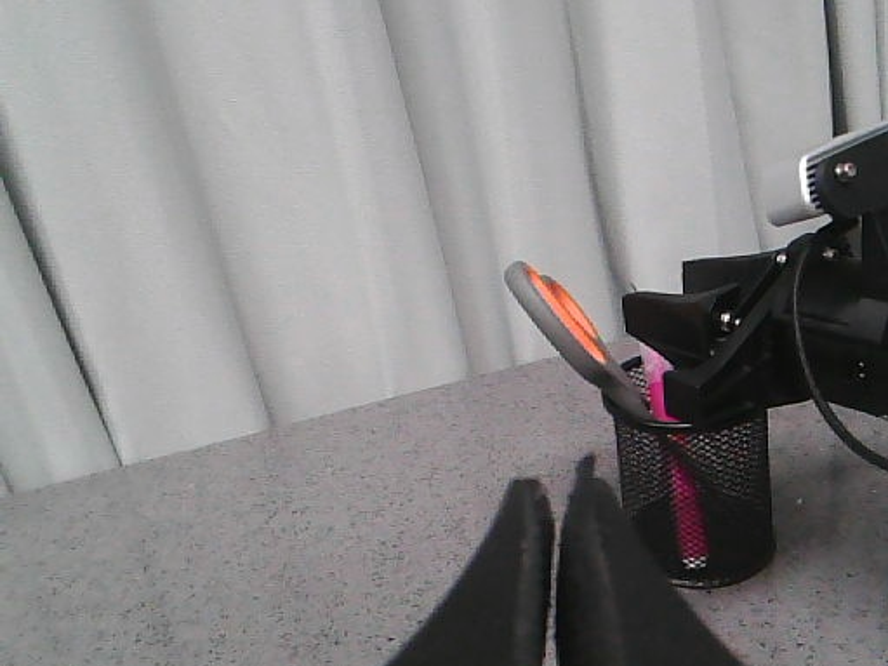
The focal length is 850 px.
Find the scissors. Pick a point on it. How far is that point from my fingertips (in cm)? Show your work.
Where the fingertips would meet: at (554, 539), depth ≈ 11.6 cm
Scissors: at (543, 296), depth ≈ 40.5 cm
Ahead = object depth − fingertip depth = 40.5 − 11.6 = 28.9 cm
Right of the fingertips ≈ -0.6 cm
Down from the fingertips ≈ -3.3 cm
Distance = √(ahead² + right² + down²) = √(28.9² + (-0.6)² + (-3.3)²) = 29.1 cm
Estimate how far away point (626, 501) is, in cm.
45.4
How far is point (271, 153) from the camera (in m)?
0.626
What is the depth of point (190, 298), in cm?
60.8
